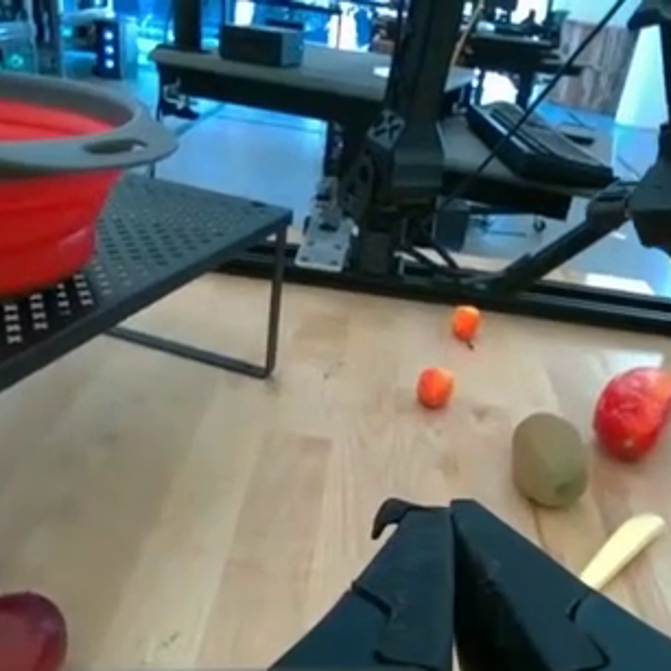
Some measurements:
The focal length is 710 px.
**Is the 5 inches opening of the gripper too small for the kiwi? Answer in JSON.**
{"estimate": false}

**What displacement of the kiwi at pixel [551, 462], in camera-frame left/right, up/down and forward/back, would make it coincide with the fruit at pixel [632, 409]? In inches, please. Count right and down and forward as positive. Answer in JSON.**
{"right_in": 3.0, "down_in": -1.3, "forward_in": 2.5}

